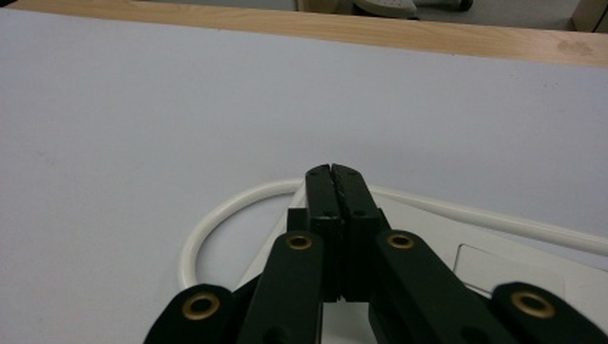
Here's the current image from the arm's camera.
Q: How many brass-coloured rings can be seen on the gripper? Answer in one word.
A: Four
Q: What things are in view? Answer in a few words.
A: Black gripper, white cable, white plastic object, wood-edged table
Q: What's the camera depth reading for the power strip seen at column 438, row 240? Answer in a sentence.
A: The distance between the lens and the power strip seen at column 438, row 240 is 107 mm.
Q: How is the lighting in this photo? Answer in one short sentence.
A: The lighting is rather dim and even.
